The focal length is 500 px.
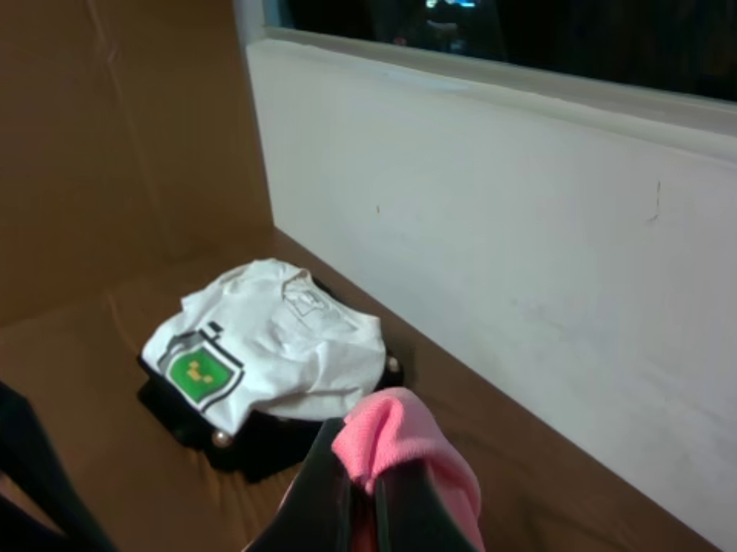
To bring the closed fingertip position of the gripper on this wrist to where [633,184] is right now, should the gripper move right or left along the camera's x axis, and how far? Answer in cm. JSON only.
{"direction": "right", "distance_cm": 21.6}

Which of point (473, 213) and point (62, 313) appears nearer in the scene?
point (473, 213)

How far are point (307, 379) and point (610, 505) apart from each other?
340mm

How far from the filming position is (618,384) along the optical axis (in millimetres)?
490

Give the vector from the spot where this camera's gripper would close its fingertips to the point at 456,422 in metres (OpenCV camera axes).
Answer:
(0.108, 0.143, 0.509)

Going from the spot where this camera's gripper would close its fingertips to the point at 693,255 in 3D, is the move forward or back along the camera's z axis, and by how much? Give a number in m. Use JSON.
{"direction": "forward", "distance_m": 0.292}

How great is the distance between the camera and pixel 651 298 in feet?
1.406

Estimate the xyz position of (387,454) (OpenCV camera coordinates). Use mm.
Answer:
(3, 28, 78)

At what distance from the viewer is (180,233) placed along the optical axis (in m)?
0.930

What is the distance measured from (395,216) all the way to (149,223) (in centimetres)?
47.2

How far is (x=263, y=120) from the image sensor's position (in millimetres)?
900

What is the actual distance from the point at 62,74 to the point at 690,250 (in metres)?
0.823

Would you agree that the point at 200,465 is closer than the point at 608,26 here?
No

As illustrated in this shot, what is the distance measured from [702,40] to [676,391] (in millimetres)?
290

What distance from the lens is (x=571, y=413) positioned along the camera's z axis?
555 millimetres

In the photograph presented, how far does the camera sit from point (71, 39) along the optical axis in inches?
27.90

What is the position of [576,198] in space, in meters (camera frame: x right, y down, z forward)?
(0.189, -0.070, 0.451)

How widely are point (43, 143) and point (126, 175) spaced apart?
0.126 meters

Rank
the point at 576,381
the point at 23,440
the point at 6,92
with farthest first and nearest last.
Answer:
the point at 6,92 → the point at 576,381 → the point at 23,440

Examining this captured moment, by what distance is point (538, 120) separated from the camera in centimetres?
45.3

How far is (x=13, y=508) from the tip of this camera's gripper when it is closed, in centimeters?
18.8

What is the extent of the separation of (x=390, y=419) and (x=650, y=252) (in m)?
0.402

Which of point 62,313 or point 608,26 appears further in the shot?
point 62,313

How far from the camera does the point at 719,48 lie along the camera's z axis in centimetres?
36.4

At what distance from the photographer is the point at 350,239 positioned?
80.8 centimetres

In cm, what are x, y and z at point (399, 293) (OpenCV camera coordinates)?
(4.7, 2.6, 74.7)

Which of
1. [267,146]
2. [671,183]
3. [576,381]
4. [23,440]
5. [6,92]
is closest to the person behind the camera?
[23,440]
